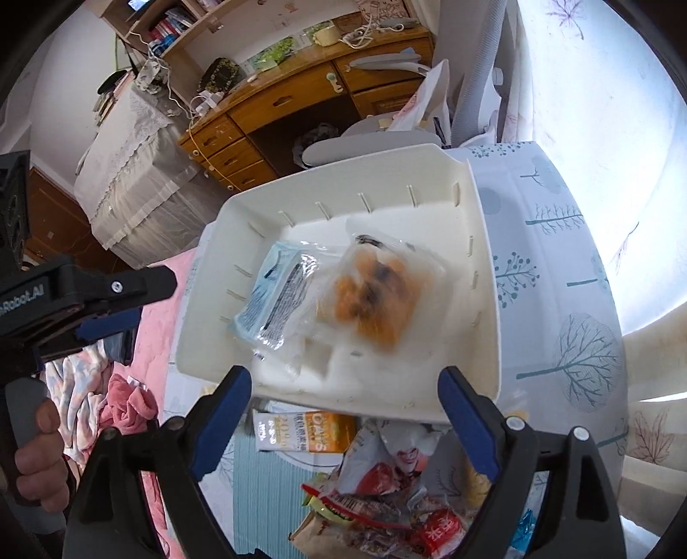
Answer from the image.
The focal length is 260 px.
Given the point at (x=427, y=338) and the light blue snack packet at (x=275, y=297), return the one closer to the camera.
the point at (x=427, y=338)
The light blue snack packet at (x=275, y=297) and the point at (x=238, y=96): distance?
105.9 cm
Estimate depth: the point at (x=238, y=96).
80.6 cm
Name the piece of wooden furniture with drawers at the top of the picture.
A desk
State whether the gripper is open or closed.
Open
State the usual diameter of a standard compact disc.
12 centimetres
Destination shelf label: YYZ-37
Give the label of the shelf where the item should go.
YYZ-37
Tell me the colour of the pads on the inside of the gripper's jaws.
The pads on the gripper's jaws are dark blue.
